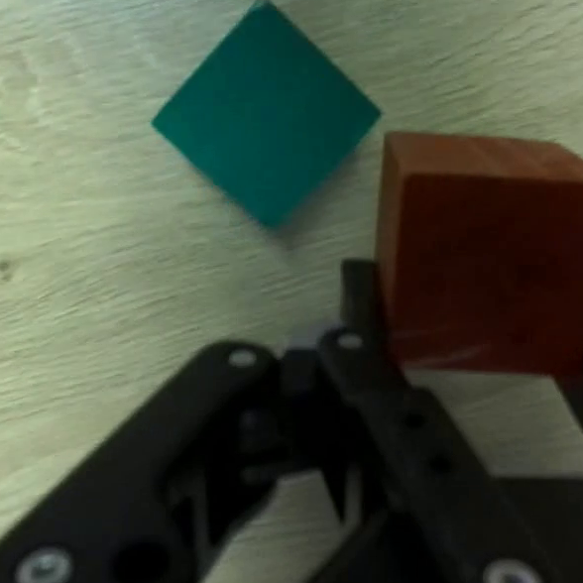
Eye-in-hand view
In the real scene, the green block near (266, 118) and the orange block near (495, 204) are separated by 102 millimeters, point to point.
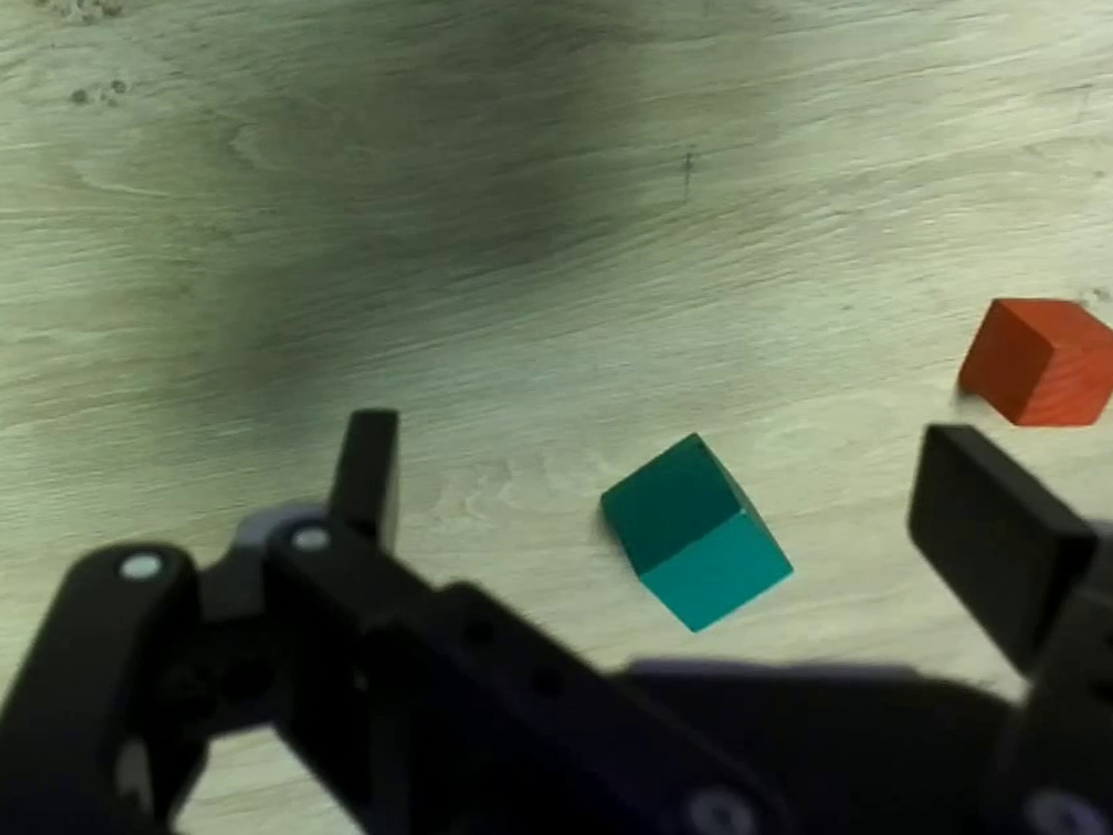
In the real scene, the green block near (704, 553) and the orange block near (1049, 358) are separated by 154 millimeters, point to point.
